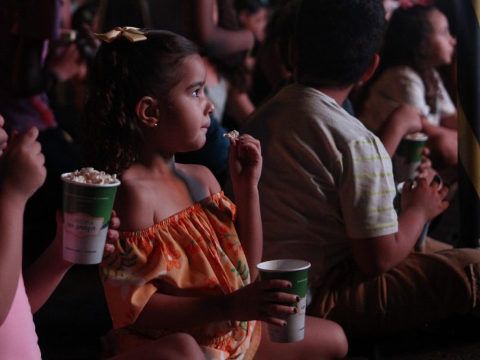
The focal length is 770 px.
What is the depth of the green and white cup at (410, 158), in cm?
284.8
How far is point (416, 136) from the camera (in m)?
2.83
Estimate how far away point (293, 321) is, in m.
1.79
